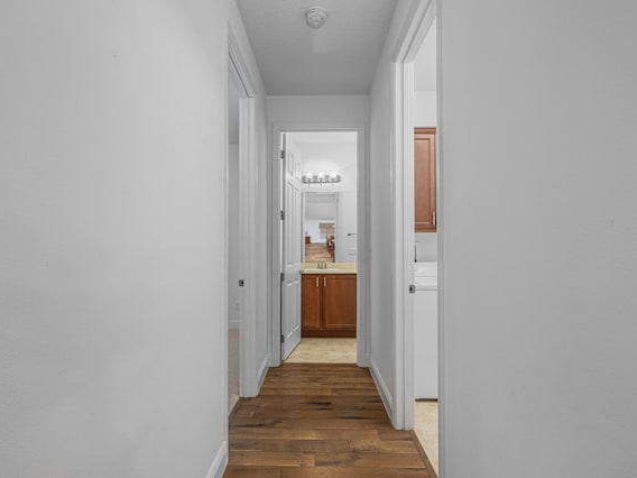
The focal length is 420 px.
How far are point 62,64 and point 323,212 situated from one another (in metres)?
4.88

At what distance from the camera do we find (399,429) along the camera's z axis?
2.65 m

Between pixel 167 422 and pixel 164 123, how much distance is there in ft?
3.28

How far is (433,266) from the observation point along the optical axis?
12.4 ft

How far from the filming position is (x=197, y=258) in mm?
1745

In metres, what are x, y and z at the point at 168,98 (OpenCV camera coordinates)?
(-0.50, -0.47, 1.40)

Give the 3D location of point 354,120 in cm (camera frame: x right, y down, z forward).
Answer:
(36, -117, 411)

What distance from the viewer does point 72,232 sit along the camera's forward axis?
0.85m

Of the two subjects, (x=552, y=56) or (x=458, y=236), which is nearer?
(x=552, y=56)

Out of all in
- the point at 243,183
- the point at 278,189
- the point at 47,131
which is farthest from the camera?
the point at 278,189

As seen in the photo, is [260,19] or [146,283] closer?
[146,283]

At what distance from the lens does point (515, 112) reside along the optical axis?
1028 millimetres

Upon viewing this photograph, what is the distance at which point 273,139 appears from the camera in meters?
4.04

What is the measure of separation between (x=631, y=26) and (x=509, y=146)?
43 cm

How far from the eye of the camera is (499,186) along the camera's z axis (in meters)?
1.12

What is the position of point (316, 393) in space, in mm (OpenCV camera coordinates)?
(-13, 1229, 3311)

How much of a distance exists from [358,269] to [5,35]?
3.54 meters

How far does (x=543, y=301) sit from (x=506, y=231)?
0.23 meters

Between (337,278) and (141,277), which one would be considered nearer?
(141,277)

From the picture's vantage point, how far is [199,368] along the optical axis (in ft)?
5.80

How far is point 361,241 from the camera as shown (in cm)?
400

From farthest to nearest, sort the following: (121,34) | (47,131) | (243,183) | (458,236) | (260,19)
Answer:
(243,183) > (260,19) > (458,236) > (121,34) > (47,131)

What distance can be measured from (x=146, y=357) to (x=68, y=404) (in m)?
0.38
